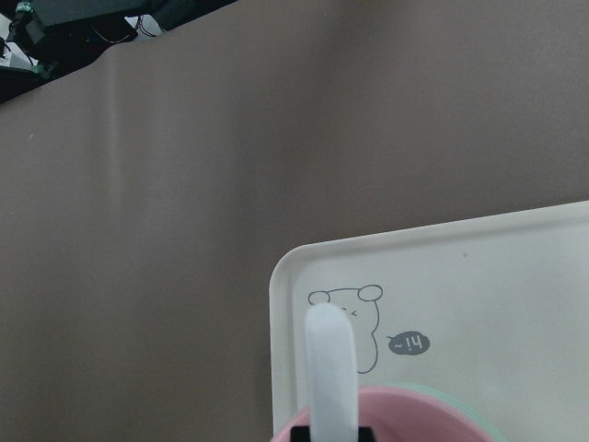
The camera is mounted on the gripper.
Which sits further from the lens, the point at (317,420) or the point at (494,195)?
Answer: The point at (494,195).
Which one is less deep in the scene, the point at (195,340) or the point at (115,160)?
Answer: The point at (195,340).
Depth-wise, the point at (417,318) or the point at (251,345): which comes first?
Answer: The point at (417,318).
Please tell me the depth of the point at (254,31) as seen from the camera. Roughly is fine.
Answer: 44 centimetres.
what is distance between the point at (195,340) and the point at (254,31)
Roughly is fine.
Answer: 31 centimetres.
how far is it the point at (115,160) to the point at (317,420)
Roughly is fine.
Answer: 42 centimetres.
